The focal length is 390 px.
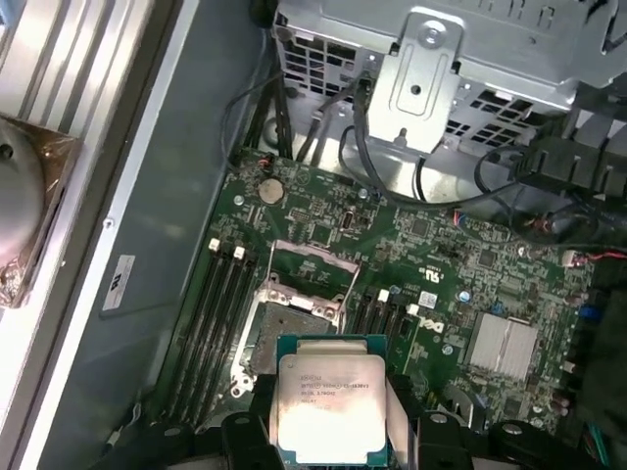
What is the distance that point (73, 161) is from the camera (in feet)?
1.12

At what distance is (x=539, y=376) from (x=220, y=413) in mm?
252

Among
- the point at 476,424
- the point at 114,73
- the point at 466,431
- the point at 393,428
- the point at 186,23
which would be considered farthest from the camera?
the point at 114,73

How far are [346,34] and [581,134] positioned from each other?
0.522ft

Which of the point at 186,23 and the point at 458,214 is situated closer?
the point at 186,23

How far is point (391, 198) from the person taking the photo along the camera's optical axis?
0.29m

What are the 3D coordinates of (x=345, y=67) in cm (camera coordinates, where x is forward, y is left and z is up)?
(27.1, -2.4, 12.1)

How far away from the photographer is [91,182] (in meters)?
0.17

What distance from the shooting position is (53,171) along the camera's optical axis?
0.33 metres

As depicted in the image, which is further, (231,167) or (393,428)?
(231,167)

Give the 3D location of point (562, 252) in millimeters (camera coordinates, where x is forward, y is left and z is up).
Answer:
(309, -202, -10)

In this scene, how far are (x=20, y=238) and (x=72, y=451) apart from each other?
196 mm

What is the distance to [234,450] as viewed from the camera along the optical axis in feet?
0.31

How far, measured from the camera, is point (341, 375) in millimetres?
155

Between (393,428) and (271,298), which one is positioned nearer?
(393,428)

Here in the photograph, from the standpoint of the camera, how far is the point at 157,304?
26.5 cm

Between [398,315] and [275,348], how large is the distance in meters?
0.10

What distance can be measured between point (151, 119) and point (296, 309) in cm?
18.3

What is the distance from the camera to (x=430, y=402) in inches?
11.55

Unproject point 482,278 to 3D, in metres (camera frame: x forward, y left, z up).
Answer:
(0.309, -0.137, -0.031)

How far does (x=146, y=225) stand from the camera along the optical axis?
213 mm

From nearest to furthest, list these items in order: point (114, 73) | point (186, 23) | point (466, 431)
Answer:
point (466, 431) < point (186, 23) < point (114, 73)

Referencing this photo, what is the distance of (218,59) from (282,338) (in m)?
0.17
